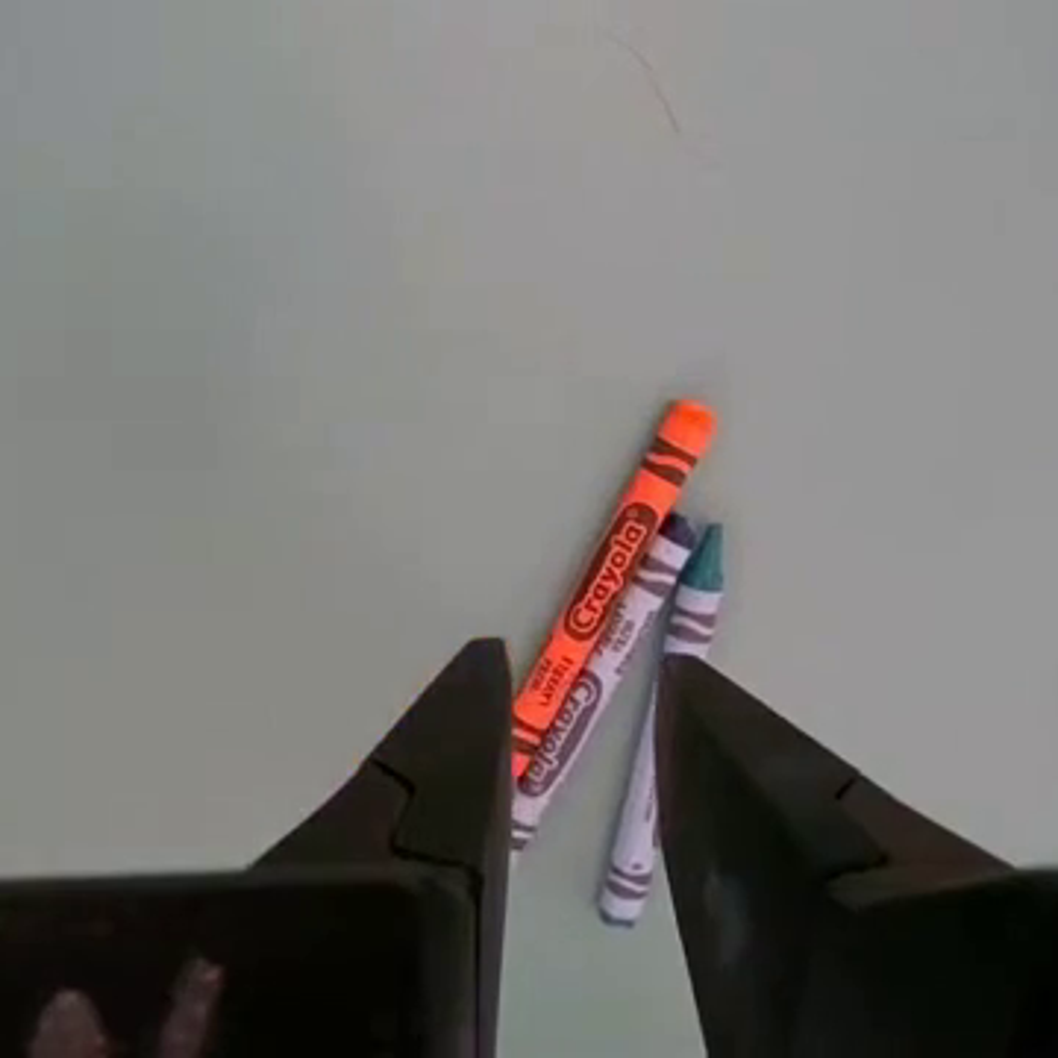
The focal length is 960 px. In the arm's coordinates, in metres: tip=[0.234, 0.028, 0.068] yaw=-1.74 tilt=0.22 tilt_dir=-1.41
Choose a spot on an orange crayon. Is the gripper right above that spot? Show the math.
Orange crayon: at (686, 427)
Where the gripper would land: (470, 513)
Offset right in the image ≈ 0.041 m
Offset up in the image ≈ 0.016 m
Image right, in the arm's axes = (cos(yaw), sin(yaw)) = (cos(-1.74), sin(-1.74)) = (-0.168, -0.986)
Image up, in the arm's axes = (-sin(yaw), cos(yaw)) = (0.986, -0.168)
Move = offset right · image right + offset up · image up = 0.041 · (-0.168, -0.986) + 0.016 · (0.986, -0.168) = (0.009, -0.043) m
Goal = tip + move = (0.234, 0.028) + (0.009, -0.043) = (0.243, -0.015) m
Length of the move = √(0.009² + (-0.043)²) = 0.044 m
Lined up (within 0.02 m)? 0.044 ≥ 0.02, so no
